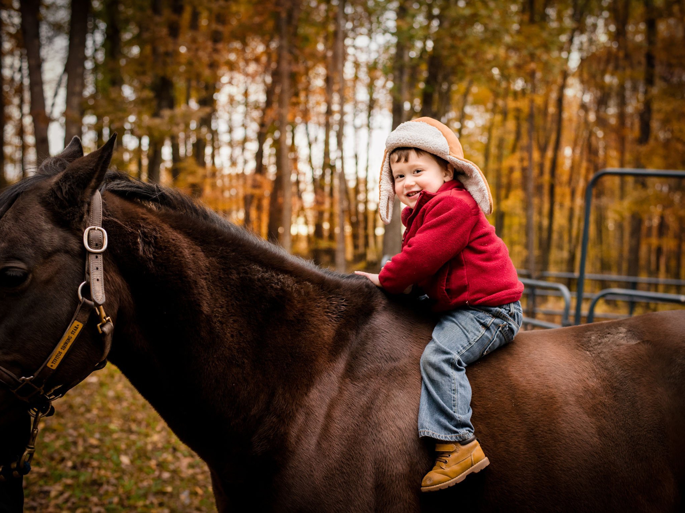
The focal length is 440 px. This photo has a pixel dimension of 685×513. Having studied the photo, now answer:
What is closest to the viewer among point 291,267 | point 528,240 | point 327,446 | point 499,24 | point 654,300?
point 327,446

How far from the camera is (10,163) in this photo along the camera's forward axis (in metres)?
19.8

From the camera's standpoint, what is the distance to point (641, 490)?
1.83 meters

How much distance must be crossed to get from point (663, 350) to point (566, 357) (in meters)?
0.43

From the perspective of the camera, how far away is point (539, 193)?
958 inches

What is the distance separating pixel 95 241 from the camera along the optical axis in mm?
1600

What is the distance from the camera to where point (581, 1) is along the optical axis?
16.7 m

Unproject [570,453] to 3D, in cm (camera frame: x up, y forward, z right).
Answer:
(-81, 182, 93)

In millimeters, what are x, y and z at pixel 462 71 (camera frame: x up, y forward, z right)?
(5259, 12629, 3419)

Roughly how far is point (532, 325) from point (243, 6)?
12.9 metres

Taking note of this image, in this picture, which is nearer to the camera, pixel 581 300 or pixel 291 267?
pixel 291 267

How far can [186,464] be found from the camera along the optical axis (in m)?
5.45

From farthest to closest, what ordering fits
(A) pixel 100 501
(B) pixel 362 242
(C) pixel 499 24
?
(B) pixel 362 242 → (C) pixel 499 24 → (A) pixel 100 501

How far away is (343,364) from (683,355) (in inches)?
60.0

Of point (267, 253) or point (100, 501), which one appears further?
point (100, 501)

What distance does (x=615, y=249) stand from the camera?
27.0 meters

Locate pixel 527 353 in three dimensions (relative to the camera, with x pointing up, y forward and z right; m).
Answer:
(-0.45, 2.05, 0.85)

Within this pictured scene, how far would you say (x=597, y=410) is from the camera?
189cm

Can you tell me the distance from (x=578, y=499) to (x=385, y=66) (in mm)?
11854

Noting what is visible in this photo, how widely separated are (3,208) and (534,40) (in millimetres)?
14400

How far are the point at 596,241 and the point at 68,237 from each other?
3101 cm

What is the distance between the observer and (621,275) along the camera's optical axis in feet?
82.9
